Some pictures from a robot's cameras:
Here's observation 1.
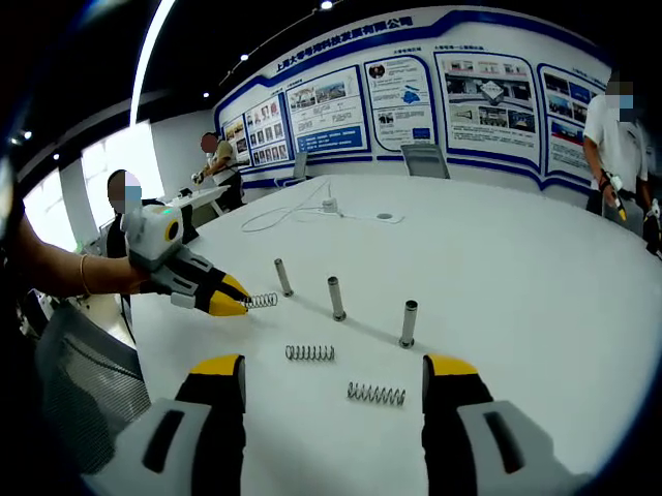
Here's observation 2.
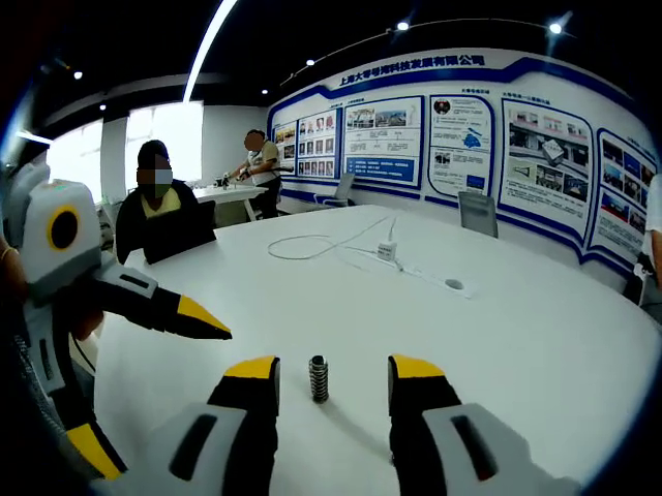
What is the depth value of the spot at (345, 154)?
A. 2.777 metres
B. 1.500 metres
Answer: A. 2.777 metres
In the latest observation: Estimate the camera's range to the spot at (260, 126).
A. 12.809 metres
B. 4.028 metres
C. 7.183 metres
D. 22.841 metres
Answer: B. 4.028 metres
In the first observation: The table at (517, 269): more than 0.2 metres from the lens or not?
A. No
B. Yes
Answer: B. Yes
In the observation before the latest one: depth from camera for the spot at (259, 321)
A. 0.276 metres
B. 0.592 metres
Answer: A. 0.276 metres
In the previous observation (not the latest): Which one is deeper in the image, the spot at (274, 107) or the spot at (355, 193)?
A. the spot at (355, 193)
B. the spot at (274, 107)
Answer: B. the spot at (274, 107)
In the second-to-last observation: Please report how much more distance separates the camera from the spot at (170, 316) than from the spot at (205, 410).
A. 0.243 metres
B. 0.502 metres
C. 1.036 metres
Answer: A. 0.243 metres
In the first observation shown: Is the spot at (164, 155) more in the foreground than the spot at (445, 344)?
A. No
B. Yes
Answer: A. No
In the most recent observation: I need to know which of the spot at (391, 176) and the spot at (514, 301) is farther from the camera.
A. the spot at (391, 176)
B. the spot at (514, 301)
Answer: A. the spot at (391, 176)
